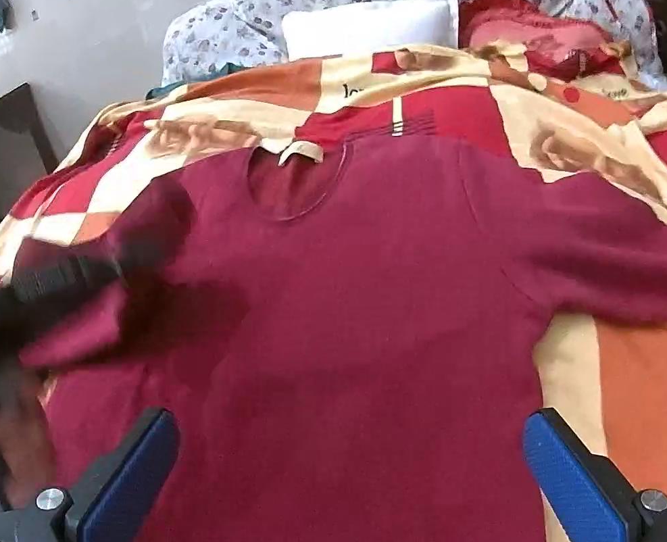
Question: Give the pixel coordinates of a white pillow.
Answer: (x=369, y=19)

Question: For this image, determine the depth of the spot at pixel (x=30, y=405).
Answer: 16.4 cm

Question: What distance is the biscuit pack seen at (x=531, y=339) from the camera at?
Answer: can't see any biscuit pack

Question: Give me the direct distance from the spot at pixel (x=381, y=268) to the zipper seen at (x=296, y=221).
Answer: zipper not visible

